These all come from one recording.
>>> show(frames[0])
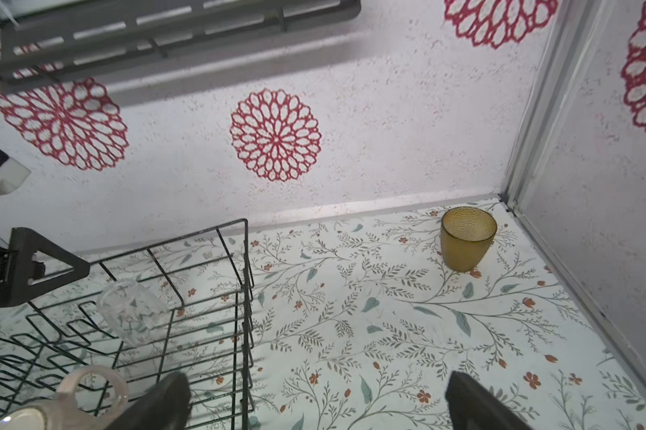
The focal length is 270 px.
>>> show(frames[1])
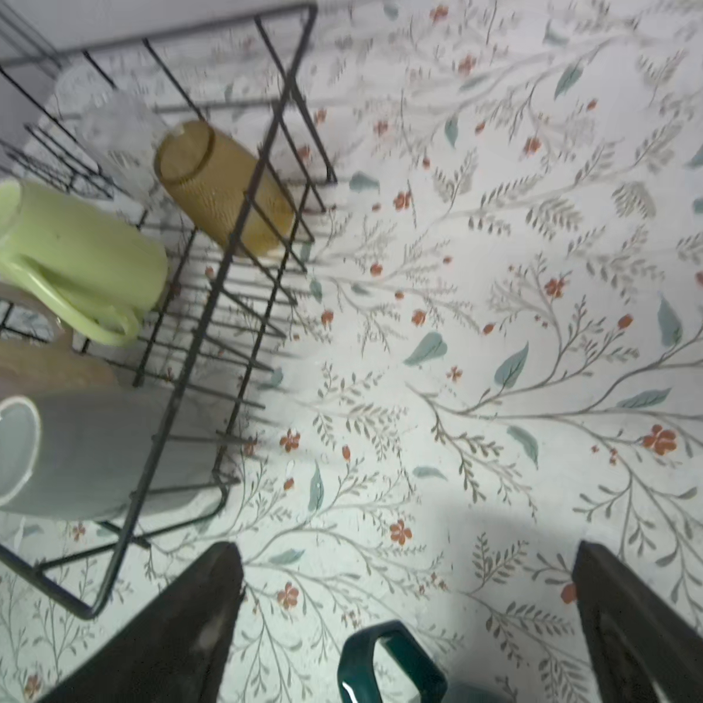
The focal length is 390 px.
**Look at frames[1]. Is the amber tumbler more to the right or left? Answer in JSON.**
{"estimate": "left"}

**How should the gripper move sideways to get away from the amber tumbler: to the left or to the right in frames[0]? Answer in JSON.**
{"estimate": "left"}

